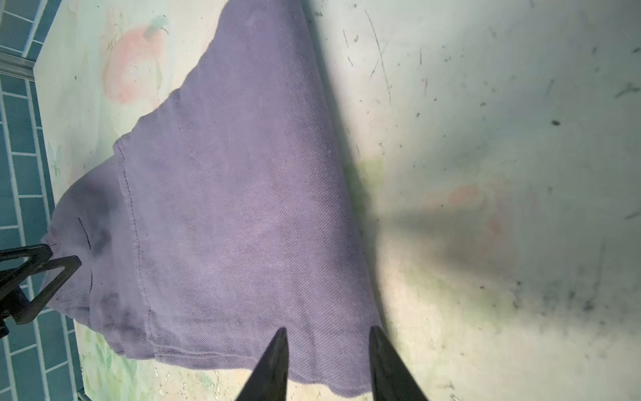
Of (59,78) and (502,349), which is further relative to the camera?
(59,78)

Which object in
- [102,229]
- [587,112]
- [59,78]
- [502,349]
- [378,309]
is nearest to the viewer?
[587,112]

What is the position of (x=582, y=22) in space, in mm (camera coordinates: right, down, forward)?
(99, -66, 87)

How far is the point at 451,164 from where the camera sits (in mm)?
112

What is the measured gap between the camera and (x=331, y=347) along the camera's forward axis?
5.33 inches

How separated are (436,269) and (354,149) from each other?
0.077 m

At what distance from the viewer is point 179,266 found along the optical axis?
0.217 meters

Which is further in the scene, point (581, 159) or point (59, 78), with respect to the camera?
point (59, 78)

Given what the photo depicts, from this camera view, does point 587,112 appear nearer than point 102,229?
Yes

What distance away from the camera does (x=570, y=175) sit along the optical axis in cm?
9.2

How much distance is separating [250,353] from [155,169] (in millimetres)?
186

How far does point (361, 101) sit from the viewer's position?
132 millimetres

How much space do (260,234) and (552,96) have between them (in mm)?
162

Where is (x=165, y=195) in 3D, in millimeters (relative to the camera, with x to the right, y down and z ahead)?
(-154, -9, 218)

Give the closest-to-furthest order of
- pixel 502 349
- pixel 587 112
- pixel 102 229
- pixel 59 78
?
1. pixel 587 112
2. pixel 502 349
3. pixel 102 229
4. pixel 59 78

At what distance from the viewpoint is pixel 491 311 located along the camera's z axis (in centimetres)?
10.9

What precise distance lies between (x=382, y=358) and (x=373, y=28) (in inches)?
5.87

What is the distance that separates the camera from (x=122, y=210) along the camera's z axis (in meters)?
0.287

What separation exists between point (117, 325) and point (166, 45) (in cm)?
33.0

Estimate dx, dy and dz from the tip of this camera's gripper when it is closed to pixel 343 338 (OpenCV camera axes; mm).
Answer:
(12, 21, 37)

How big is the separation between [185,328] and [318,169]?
0.697ft

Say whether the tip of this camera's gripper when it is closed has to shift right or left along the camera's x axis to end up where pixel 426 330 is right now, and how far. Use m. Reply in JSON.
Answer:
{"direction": "right", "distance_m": 0.058}

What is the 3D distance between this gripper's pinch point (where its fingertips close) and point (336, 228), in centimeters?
5.2

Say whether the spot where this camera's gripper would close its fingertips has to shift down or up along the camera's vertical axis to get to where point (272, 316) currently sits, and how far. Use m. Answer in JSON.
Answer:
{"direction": "down", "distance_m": 0.022}

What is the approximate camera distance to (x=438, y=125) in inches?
4.48

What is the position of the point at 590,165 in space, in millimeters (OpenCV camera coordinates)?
(105, -15, 89)

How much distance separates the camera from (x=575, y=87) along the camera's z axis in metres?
0.089
